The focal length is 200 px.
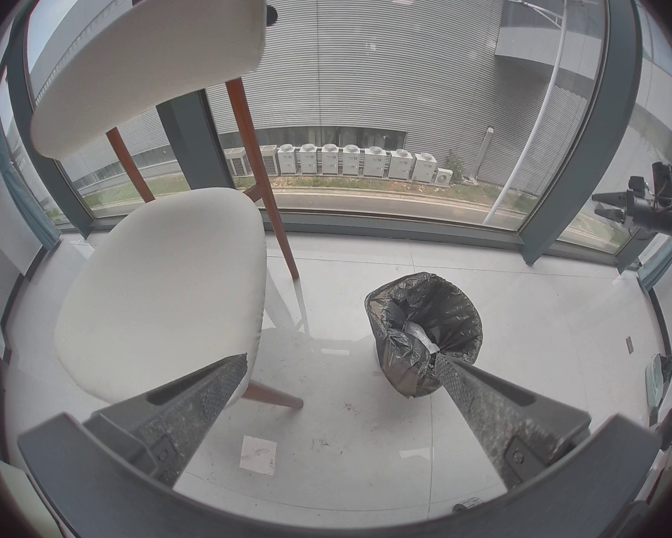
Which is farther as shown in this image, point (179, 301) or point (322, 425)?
point (322, 425)

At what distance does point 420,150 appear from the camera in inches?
23.71

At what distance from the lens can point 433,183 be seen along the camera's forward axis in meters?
0.70

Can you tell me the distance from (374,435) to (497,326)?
573 millimetres

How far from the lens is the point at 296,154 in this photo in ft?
2.15

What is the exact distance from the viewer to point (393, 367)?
13.29 inches

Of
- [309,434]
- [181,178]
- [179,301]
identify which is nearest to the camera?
[179,301]

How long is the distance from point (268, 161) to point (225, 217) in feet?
1.77

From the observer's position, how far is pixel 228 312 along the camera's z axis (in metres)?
0.19

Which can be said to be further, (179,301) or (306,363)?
(306,363)

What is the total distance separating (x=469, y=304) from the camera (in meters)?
0.41

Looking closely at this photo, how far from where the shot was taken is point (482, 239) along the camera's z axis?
0.80 metres

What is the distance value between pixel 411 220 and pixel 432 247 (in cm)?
15.2

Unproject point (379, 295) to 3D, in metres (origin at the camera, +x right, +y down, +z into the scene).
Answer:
(0.094, 0.058, 0.426)

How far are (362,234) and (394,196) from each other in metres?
0.21

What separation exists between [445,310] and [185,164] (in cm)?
89.1

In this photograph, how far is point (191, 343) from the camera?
0.537 ft

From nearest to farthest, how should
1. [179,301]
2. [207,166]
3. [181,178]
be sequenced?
1. [179,301]
2. [207,166]
3. [181,178]

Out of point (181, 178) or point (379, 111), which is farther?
point (181, 178)

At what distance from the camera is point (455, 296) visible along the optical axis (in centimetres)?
43.2

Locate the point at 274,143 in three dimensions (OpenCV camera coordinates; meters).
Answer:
(-0.220, -0.447, 0.625)

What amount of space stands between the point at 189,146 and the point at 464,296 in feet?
2.92

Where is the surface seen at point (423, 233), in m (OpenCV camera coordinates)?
(0.378, -0.149, 0.819)
